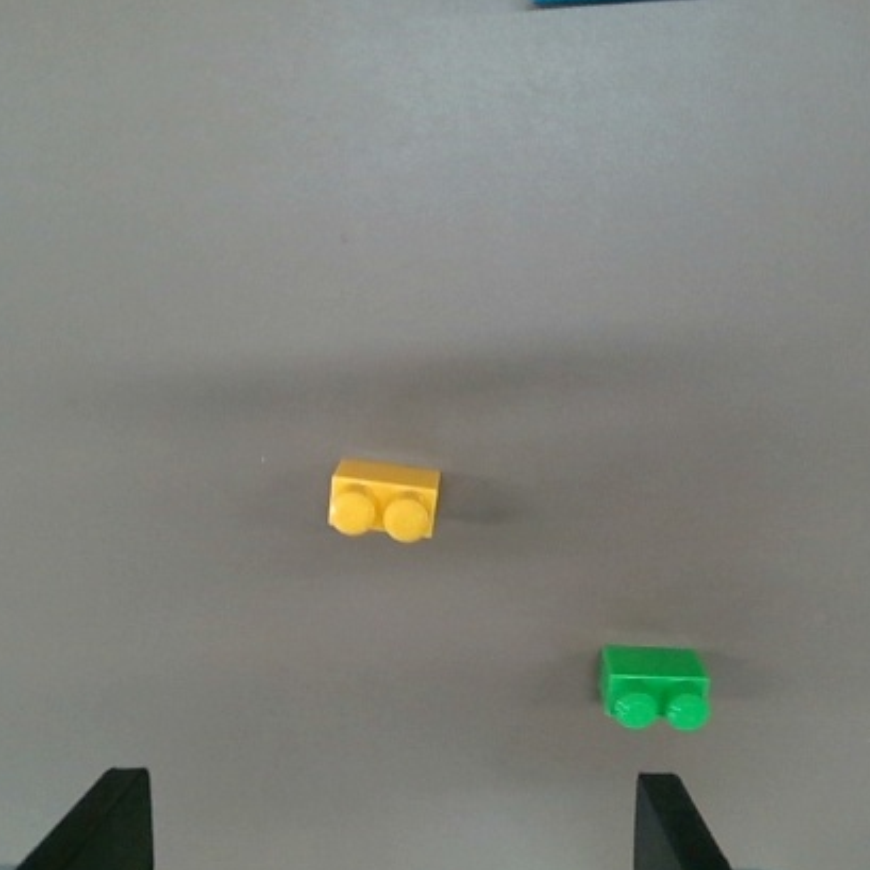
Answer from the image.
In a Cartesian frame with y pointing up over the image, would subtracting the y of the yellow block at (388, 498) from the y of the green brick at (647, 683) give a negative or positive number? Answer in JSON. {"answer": "negative"}
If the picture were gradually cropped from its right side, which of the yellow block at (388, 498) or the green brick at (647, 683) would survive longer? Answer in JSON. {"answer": "the yellow block"}
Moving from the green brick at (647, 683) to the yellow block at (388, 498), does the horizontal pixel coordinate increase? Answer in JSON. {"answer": "no"}
